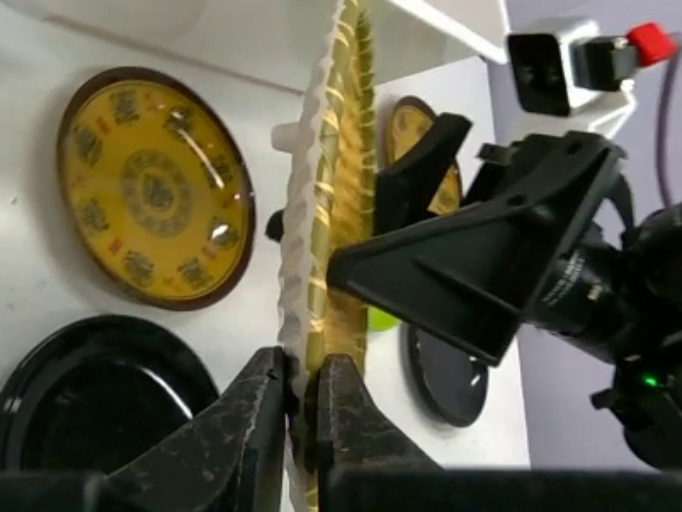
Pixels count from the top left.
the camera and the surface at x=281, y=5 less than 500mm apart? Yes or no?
yes
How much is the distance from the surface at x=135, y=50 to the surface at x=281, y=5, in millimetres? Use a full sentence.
Going straight from the surface at x=135, y=50 to the surface at x=281, y=5 covers 114mm.
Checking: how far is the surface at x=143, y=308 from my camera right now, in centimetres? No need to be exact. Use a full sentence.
The distance from the camera to the surface at x=143, y=308 is 39cm.
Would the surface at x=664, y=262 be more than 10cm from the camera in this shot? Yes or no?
yes
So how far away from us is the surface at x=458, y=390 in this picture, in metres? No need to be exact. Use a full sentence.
From where the picture was taken, the surface at x=458, y=390 is about 0.67m away.
